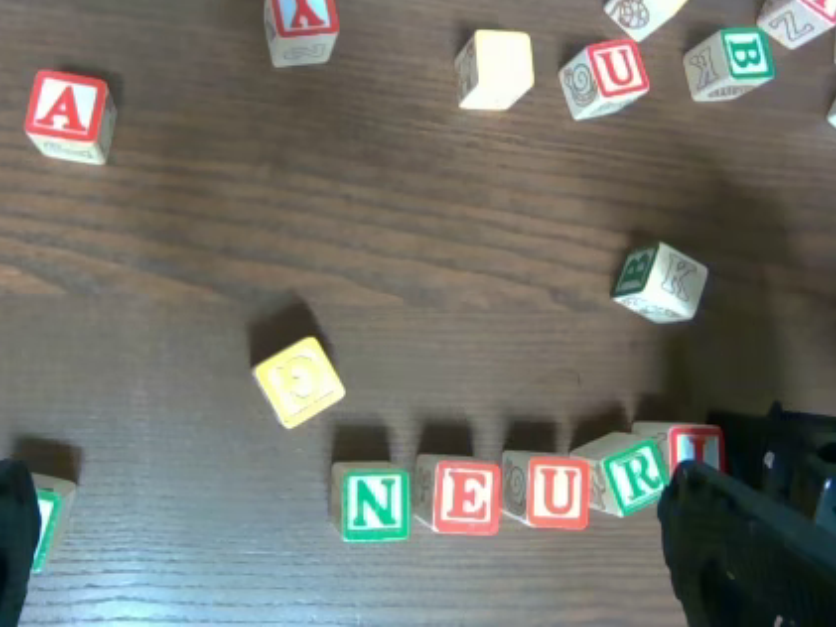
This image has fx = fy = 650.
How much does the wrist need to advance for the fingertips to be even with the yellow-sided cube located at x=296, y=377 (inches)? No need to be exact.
around 6 in
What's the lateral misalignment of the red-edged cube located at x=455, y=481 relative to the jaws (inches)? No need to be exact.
right 2 in
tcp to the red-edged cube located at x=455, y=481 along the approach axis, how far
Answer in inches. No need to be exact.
around 6 in
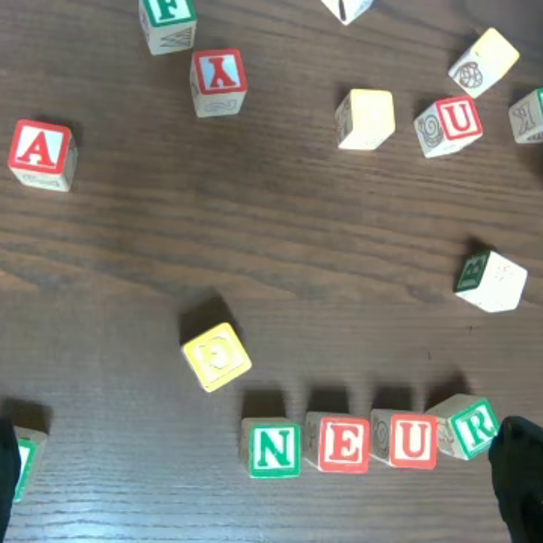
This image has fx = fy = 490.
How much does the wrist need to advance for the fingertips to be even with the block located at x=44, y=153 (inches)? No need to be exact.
around 8 in
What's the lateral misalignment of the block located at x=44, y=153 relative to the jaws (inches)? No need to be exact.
left 5 in
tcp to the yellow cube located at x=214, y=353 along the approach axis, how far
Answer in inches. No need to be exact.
around 6 in
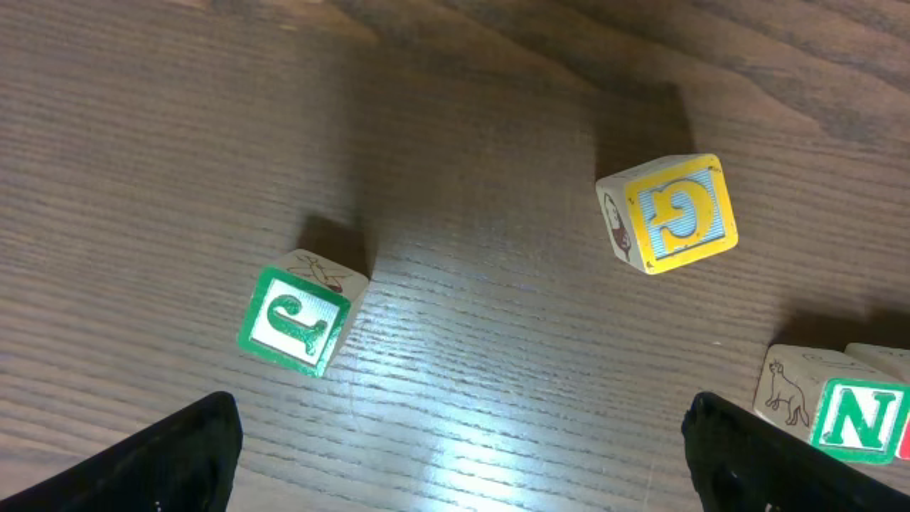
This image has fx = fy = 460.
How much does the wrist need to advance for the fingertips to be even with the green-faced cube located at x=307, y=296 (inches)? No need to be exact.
around 2 in
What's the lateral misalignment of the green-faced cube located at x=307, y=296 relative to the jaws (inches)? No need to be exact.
left 2 in
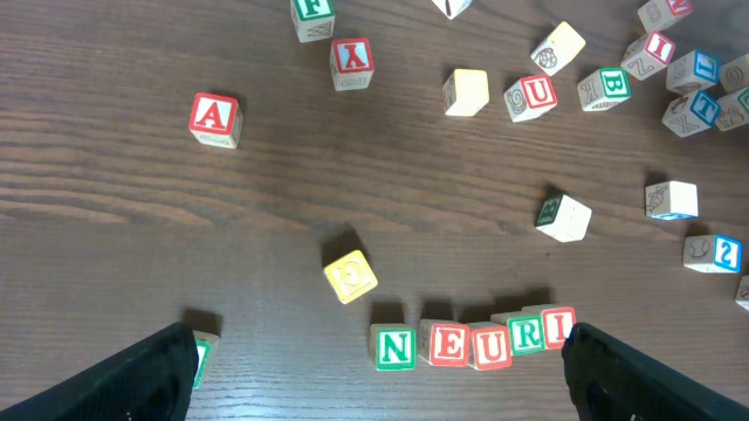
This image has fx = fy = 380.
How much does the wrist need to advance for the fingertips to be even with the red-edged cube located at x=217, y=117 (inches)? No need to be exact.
around 8 in
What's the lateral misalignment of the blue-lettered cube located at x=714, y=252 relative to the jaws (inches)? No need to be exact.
right 12 in
